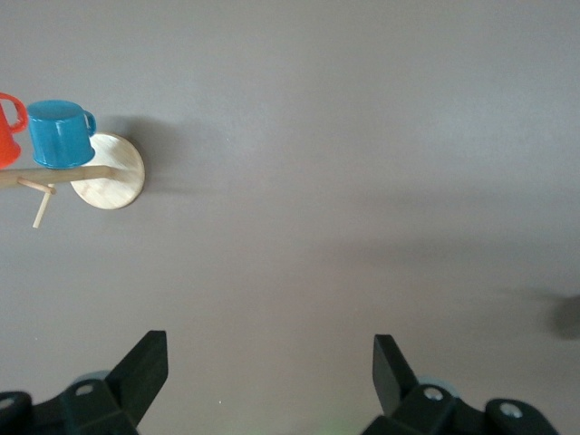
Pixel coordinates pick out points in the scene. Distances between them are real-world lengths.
The straight-line distance between the spot at 84,52 and the spot at 201,343 is 0.542 m.
The spot at 131,130 has a depth from the camera of 0.589 m.
The z-distance from the camera to the spot at 217,83 is 0.573 m.
The distance separating the spot at 131,130 and the spot at 32,118 is roughly 0.174 m.
Of the spot at 213,162 and the spot at 32,118, nearest the camera position is the spot at 32,118.
The image puts the spot at 84,52 at a depth of 0.568 m.
